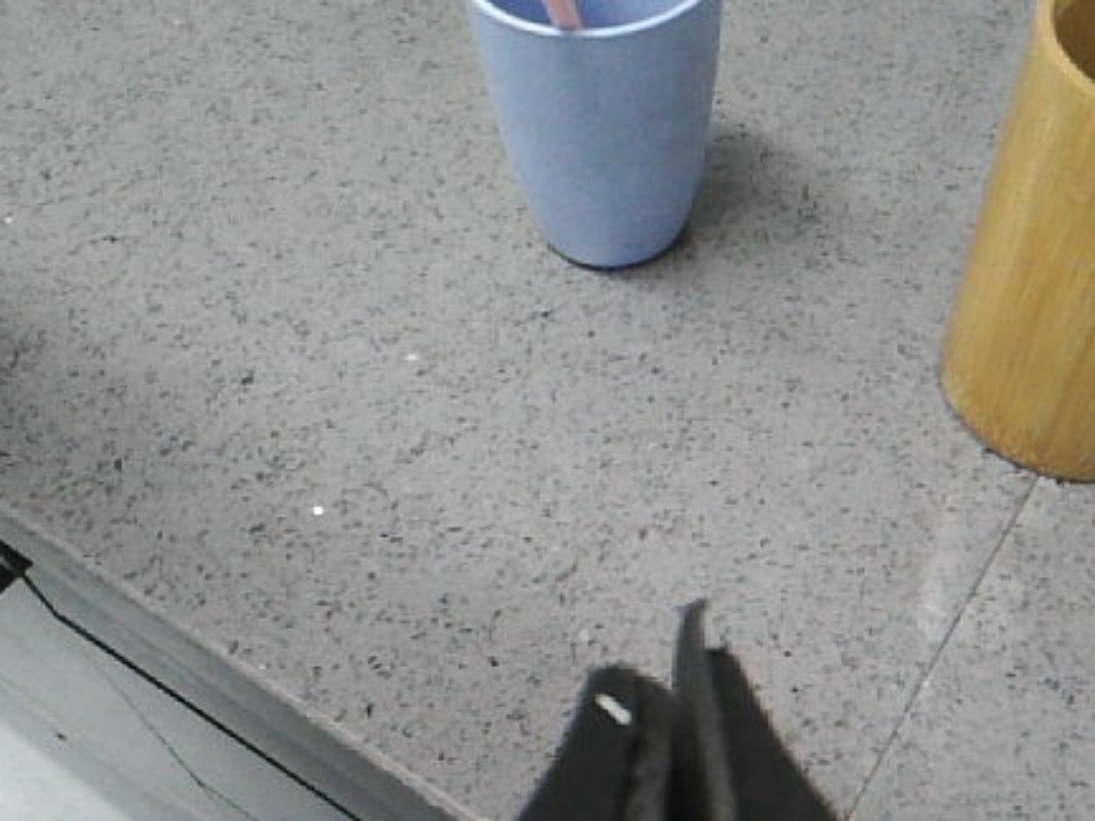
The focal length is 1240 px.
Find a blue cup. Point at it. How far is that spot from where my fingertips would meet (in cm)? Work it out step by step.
Where the fingertips would meet: at (675, 759), depth ≈ 11.7 cm
Blue cup: at (604, 105), depth ≈ 36.2 cm
Ahead = object depth - fingertip depth = 36.2 - 11.7 = 24.5 cm
Right of the fingertips ≈ -1.4 cm
Down from the fingertips ≈ -12.2 cm
Distance = √(ahead² + right² + down²) = √(24.5² + (-1.4)² + (-12.2)²) = 27.4 cm
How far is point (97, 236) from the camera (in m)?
0.449
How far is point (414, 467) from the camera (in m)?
0.385
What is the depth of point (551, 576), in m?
0.360
